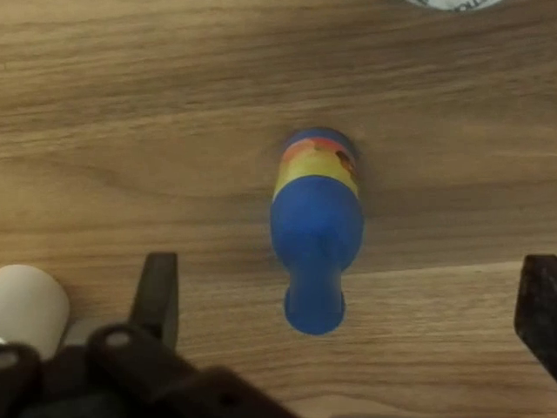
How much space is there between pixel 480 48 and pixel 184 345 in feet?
0.656

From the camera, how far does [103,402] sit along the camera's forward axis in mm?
110

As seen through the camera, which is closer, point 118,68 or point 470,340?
point 118,68

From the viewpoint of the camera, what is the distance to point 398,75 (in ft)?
0.851

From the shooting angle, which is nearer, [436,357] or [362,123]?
[362,123]

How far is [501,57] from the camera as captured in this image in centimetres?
25.4

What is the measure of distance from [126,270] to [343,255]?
144 mm

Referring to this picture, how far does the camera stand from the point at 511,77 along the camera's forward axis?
0.845 feet

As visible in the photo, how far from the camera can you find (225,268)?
307mm

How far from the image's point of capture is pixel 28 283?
302 mm

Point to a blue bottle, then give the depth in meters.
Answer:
[317,219], 0.206 meters

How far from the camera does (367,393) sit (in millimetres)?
337

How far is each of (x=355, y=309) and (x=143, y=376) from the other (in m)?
0.220

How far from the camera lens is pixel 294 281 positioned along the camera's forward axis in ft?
0.617

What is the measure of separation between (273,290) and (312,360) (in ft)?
0.153

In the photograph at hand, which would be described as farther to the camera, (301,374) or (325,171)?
(301,374)

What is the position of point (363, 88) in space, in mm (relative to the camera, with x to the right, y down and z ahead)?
(34, -49, 263)

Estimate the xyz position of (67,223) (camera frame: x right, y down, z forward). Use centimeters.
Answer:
(-10.2, 0.7, 30.1)
